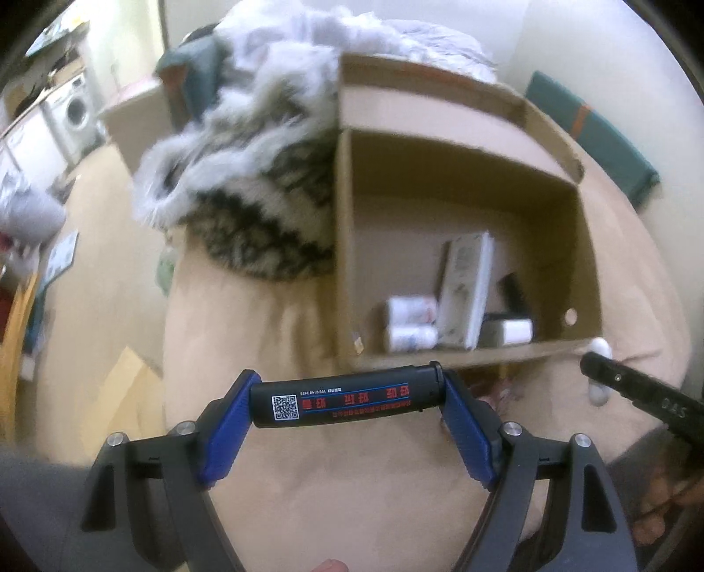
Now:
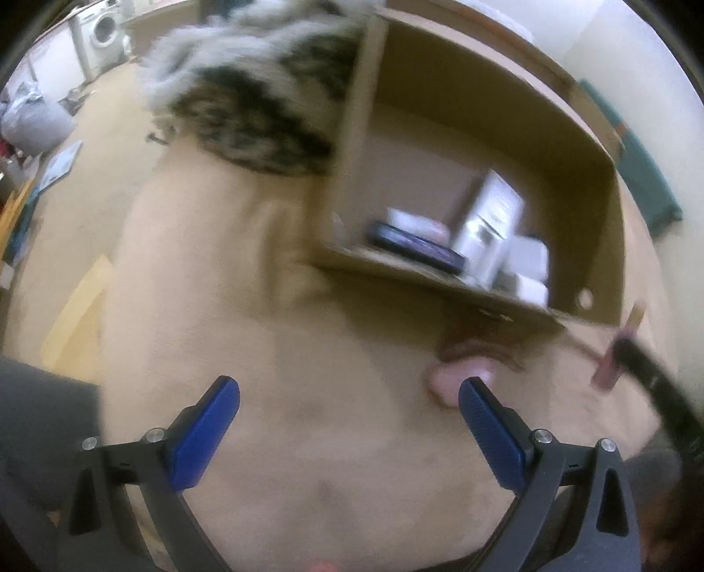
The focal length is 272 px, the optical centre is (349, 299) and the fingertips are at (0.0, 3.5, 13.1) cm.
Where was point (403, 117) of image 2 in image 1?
[380, 203]
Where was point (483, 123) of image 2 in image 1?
[449, 188]
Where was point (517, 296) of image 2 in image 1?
[502, 342]
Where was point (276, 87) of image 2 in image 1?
[268, 206]
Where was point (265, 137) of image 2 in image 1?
[268, 249]
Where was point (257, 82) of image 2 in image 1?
[251, 204]
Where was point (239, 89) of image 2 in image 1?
[235, 209]
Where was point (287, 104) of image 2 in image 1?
[282, 222]
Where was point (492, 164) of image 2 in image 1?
[464, 221]
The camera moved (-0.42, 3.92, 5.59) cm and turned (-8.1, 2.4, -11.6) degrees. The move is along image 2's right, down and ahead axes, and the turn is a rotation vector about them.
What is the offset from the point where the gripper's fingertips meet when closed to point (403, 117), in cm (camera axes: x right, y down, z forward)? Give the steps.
Match in image 1: (380, 203)
Lens distortion: too large to triangulate
Depth ~ 22.1 cm
Right of the camera ~ 5.4 cm
Down from the camera ~ -18.0 cm
Offset = (right, down, depth) - fingertips = (5.4, -18.0, 22.1) - (0.0, 3.5, 13.1) = (5.4, -21.5, 9.0) cm
Is that point where the fingertips would close? no
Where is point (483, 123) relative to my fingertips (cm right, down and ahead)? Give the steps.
Match in image 1: (449, 188)
Lens distortion: too large to triangulate
Depth ~ 20.6 cm
Right of the camera ~ 13.5 cm
Down from the camera ~ -17.6 cm
Offset = (right, down, depth) - fingertips = (13.5, -17.6, 20.6) - (0.0, 3.5, 13.1) = (13.5, -21.1, 7.5) cm
Is that point where the fingertips would close? no
